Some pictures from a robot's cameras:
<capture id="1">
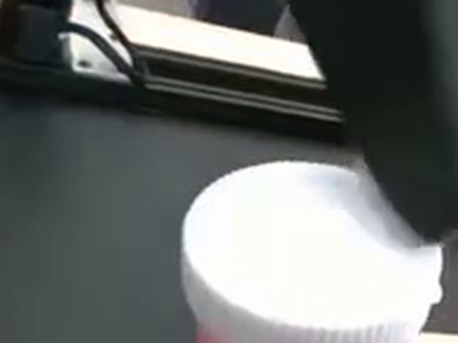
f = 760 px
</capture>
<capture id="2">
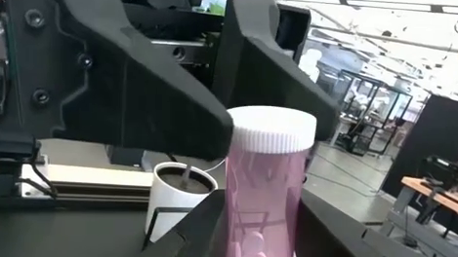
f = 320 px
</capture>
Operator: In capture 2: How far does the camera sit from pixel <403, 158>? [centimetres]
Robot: Around 406.7 centimeters.
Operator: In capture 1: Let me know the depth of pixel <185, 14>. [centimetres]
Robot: Around 278.7 centimeters.
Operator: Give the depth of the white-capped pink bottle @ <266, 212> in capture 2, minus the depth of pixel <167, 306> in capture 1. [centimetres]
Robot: -35.5 centimeters.
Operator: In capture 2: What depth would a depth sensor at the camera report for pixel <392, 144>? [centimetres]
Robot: Around 587.8 centimeters.
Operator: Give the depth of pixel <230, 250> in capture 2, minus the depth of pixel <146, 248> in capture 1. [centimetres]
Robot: -38.6 centimeters.
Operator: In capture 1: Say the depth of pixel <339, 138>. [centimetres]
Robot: Around 67.1 centimeters.
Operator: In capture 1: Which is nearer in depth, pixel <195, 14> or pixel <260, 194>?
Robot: Pixel <260, 194>.
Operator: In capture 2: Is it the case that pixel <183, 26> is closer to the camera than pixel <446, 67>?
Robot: Yes.
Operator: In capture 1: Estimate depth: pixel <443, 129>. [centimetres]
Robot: Around 8.1 centimeters.
